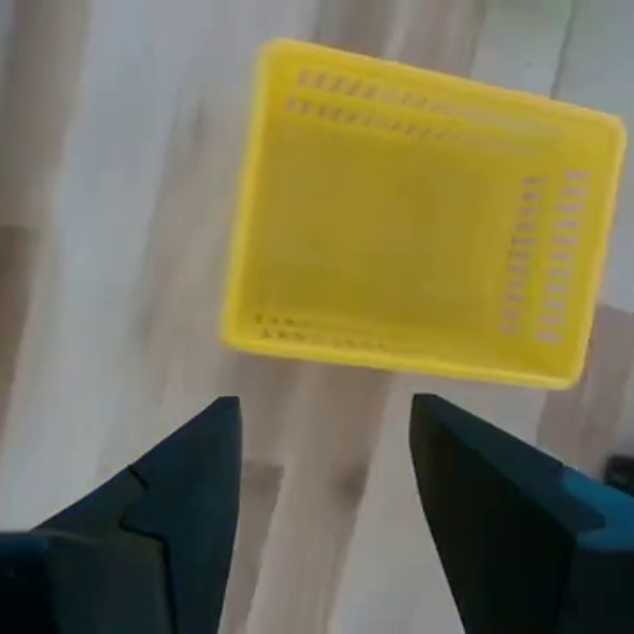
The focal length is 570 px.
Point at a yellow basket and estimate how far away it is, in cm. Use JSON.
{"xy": [430, 184], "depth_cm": 27.9}
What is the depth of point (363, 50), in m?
0.266
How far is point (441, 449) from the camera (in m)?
0.090
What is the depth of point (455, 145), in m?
0.268
